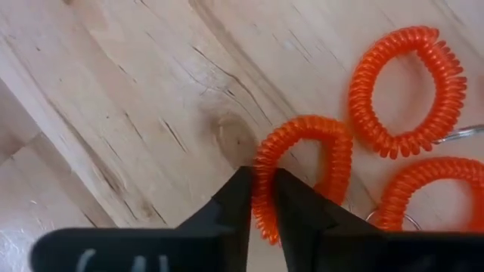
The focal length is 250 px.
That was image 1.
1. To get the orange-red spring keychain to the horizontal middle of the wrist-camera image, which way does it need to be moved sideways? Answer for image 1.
left
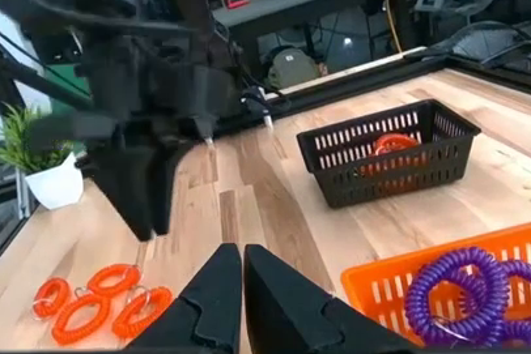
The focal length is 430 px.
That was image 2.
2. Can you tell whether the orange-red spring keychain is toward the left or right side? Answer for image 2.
left
